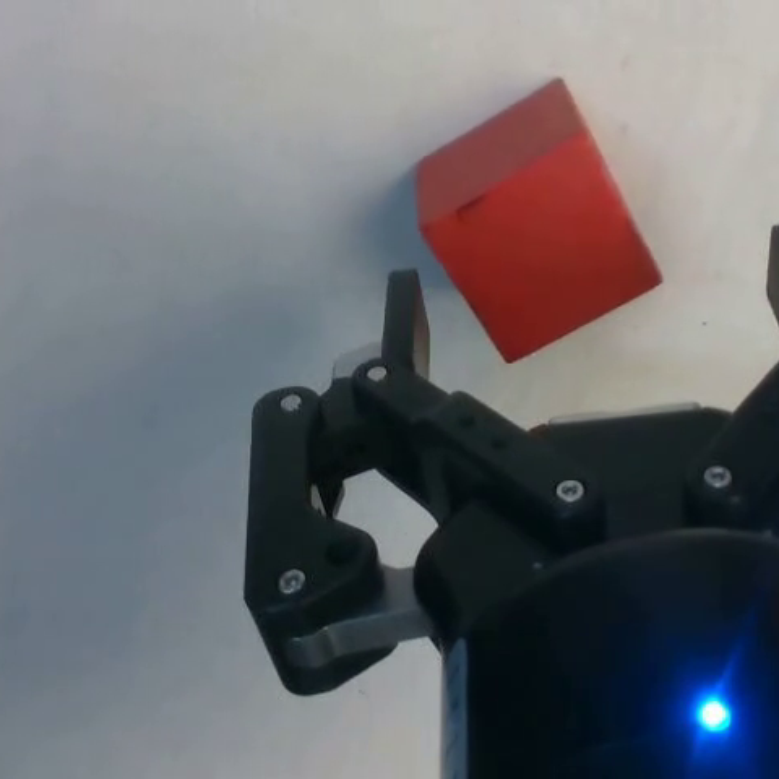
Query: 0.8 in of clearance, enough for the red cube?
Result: No
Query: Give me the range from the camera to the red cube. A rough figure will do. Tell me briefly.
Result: About 10 in.
